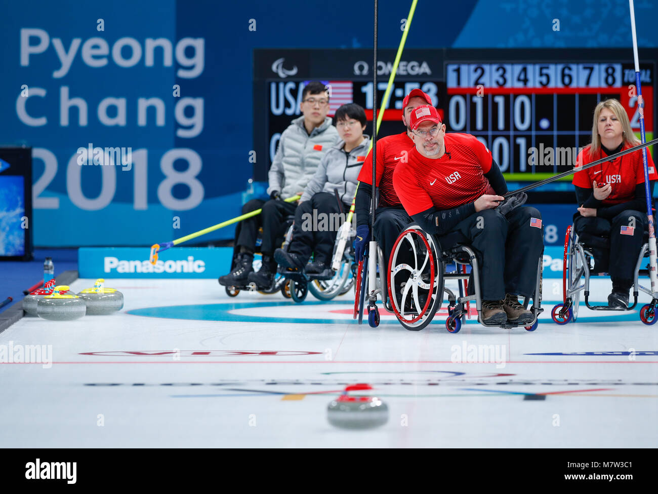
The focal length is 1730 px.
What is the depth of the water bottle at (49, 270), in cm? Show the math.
Endpoints: (45, 257), (45, 286)
Real span ≈ 19.1 cm
Apparent span = 286 - 257 = 29 px
Distance = focal length * real span / apparent span = 1730 * 19.1 / 29 = 1139.4 cm
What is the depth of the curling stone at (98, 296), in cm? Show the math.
Endpoints: (78, 294), (123, 294)
Real span ≈ 25.3 cm
Apparent span = 123 - 78 = 45 px
Distance = focal length * real span / apparent span = 1730 * 25.3 / 45 = 972.6 cm
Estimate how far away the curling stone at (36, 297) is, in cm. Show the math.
Endpoints: (52, 278), (27, 316)
Real span ≈ 24.5 cm
Apparent span = sqrt((52 - 27)^2 + (316 - 278)^2) = 45 px
Distance = focal length * real span / apparent span = 1730 * 24.5 / 45 = 941.9 cm
